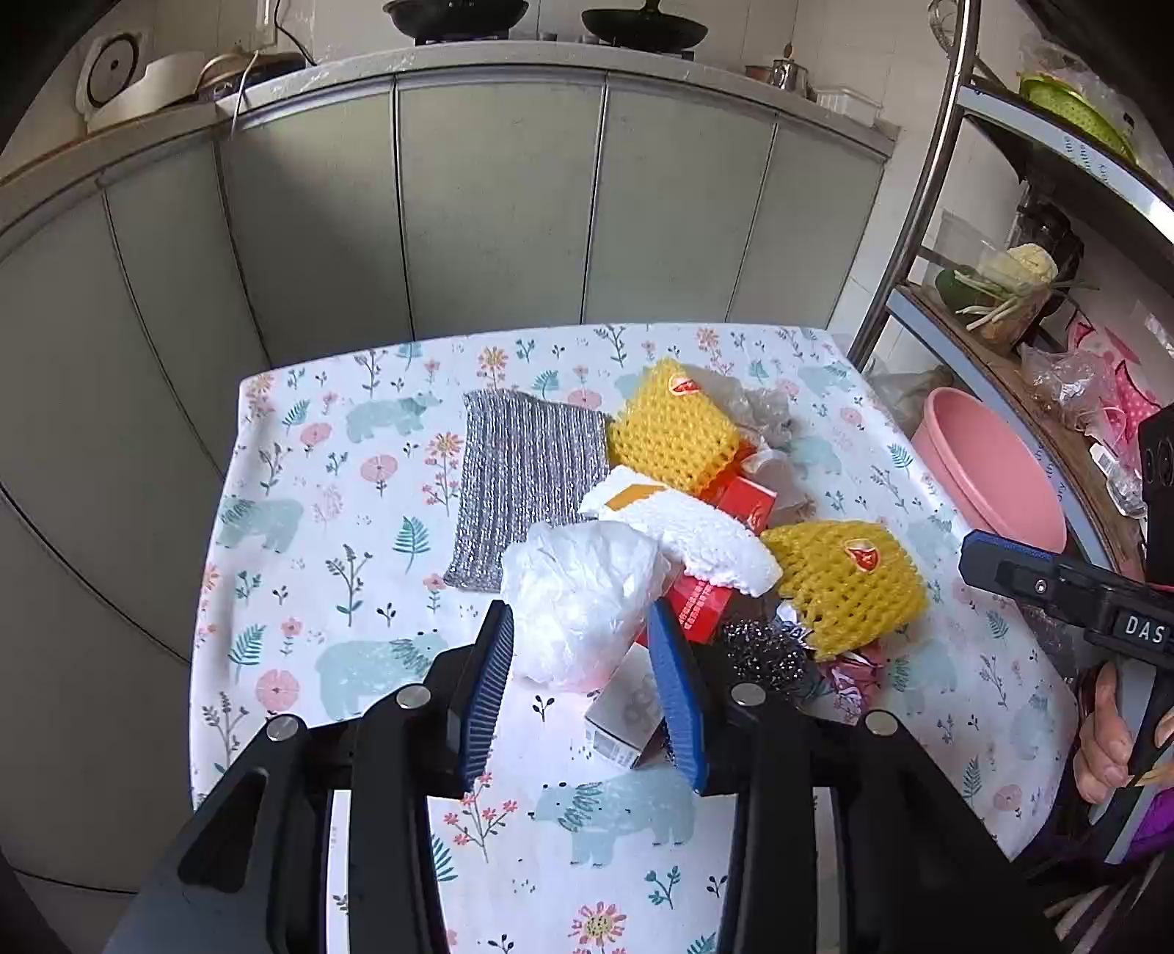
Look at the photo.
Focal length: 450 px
**Jaw opening for the white plastic bag @ [580, 588]?
a) 2.3 in
b) 5.9 in
c) 9.6 in
d) 3.7 in**
a

**Estimate the camera's range to the white plastic bag @ [580, 588].
a) 9.5 in
b) 14.6 in
c) 6.2 in**
c

**how far away is the floral cloth @ [328, 604] from the camera in this shot
a) 7.4 in
b) 3.5 in**
a

